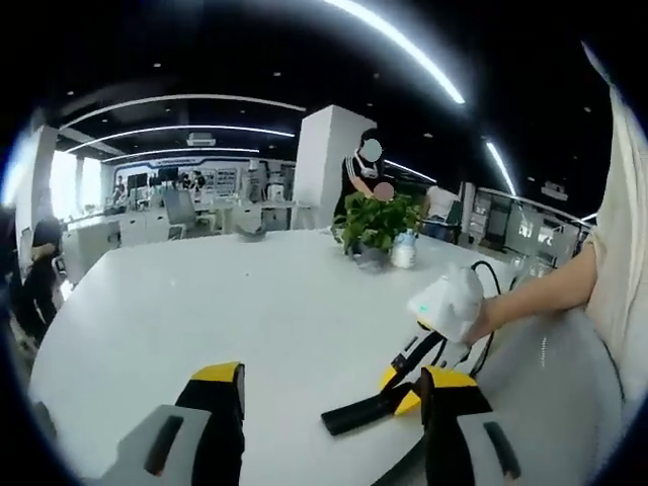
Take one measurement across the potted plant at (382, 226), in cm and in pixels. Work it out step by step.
Physical size: about 36.3 cm
Edge pixels: (332, 224), (415, 228)
Apparent size = sqrt((415 - 332)^2 + (228 - 224)^2) = 83 px
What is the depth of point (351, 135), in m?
2.980
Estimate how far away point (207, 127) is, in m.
3.500
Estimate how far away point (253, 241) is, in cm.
97.2
